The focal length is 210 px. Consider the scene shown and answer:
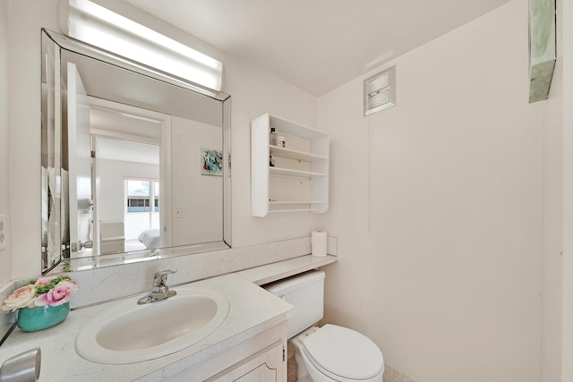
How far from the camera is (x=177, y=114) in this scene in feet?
4.08

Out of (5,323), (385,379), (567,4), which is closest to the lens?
(567,4)

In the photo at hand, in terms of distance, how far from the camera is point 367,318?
5.10ft

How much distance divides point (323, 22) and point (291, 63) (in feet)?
1.27

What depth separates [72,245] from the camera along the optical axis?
3.12 ft

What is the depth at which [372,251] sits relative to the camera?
5.05ft

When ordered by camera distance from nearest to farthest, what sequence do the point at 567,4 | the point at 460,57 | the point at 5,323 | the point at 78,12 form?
the point at 567,4 → the point at 5,323 → the point at 78,12 → the point at 460,57

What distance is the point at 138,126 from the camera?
3.64 ft

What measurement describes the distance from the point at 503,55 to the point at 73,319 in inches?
89.1

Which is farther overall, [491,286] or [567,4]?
[491,286]

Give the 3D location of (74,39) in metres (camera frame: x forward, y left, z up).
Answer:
(0.95, 0.95, 0.68)

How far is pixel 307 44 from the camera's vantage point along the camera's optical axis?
133cm

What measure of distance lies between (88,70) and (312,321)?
1952mm

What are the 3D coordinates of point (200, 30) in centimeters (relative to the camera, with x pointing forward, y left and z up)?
(122, 50, 93)

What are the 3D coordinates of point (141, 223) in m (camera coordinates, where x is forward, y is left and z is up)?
(1.10, 0.76, -0.17)

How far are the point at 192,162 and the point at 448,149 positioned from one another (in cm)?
151

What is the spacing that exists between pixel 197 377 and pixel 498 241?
145 cm

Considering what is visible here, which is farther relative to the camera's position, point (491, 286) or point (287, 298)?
point (287, 298)

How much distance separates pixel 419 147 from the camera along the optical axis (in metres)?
1.33

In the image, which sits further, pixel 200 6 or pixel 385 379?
pixel 385 379

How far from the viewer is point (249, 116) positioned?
1.51 m

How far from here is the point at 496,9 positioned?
107 cm

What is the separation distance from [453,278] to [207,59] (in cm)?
192
